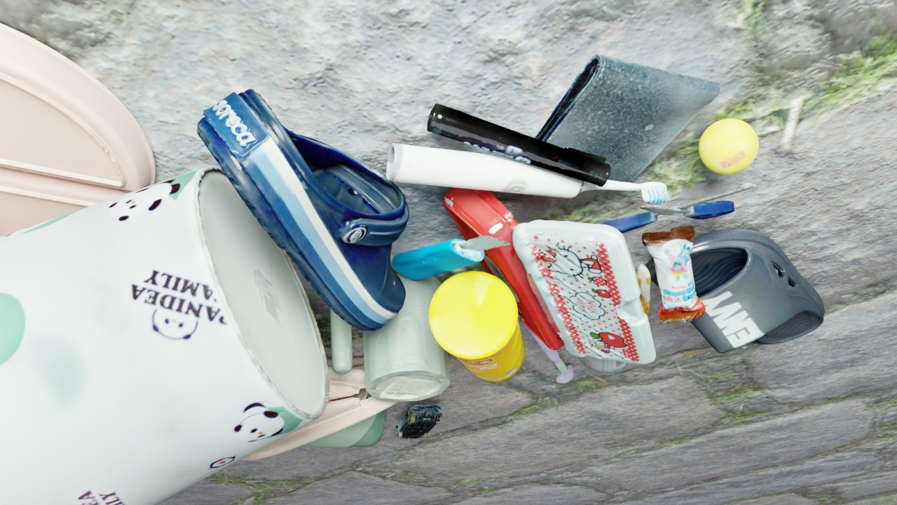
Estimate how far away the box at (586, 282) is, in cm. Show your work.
Edge pixels: (487, 191), (615, 370)
Real size parallel to the image plane ≈ 18.1 cm
Apparent size = sqrt((615 - 487)^2 + (370 - 191)^2) = 220 px
Focal length ≈ 640 px
Depth = focal length * real size / apparent size = 640 * 18.1 / 220 = 52.7 cm
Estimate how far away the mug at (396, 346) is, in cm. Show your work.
Edge pixels: (400, 276), (400, 401)
Real size parallel to the image plane ≈ 11.9 cm
Apparent size = 401 - 276 = 125 px
Depth = focal length * real size / apparent size = 640 * 11.9 / 125 = 60.9 cm
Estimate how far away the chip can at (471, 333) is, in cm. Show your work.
Edge pixels: (484, 271), (484, 380)
Real size parallel to the image plane ≈ 10.3 cm
Apparent size = 380 - 271 = 109 px
Depth = focal length * real size / apparent size = 640 * 10.3 / 109 = 60.5 cm
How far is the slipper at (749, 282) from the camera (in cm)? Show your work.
Edge pixels: (690, 322), (822, 322)
Real size parallel to the image plane ≈ 13.4 cm
Apparent size = 822 - 690 = 132 px
Depth = focal length * real size / apparent size = 640 * 13.4 / 132 = 65.0 cm
